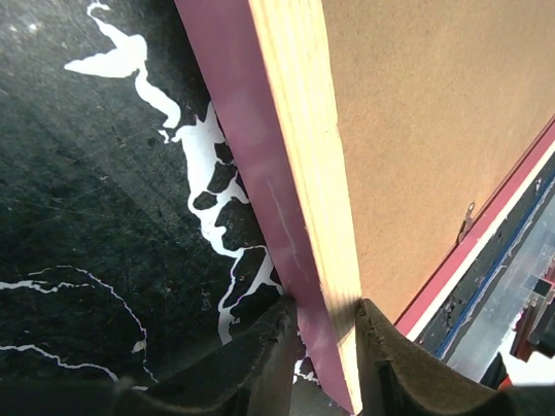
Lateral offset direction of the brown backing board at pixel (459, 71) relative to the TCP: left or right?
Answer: right
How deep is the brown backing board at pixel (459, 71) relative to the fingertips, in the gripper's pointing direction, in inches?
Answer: 2.7
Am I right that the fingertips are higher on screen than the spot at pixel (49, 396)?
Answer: yes
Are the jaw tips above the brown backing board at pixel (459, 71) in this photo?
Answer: no
